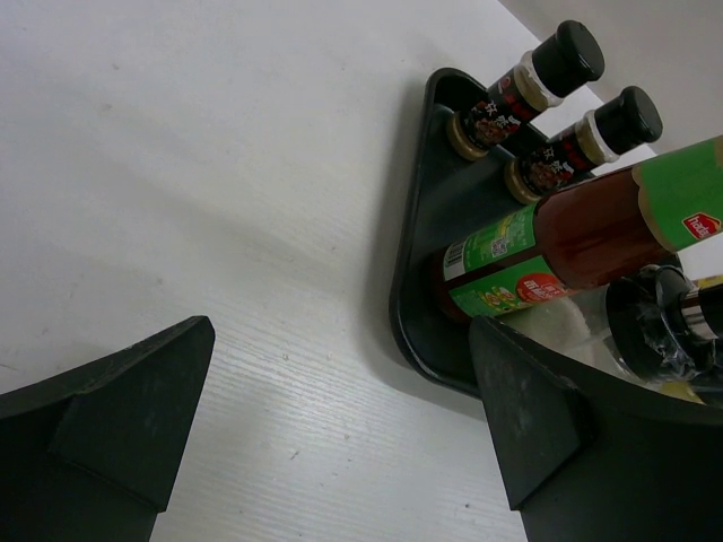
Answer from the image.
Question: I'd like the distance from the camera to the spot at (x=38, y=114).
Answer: Roughly 18.7 cm.

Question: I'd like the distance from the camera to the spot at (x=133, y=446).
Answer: Roughly 10.0 cm.

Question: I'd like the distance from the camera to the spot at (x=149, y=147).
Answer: Roughly 20.9 cm.

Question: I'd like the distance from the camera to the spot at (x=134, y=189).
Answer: Roughly 19.9 cm.

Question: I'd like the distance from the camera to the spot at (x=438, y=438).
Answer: Roughly 24.8 cm.

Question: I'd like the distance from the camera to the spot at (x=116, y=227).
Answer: Roughly 19.0 cm.

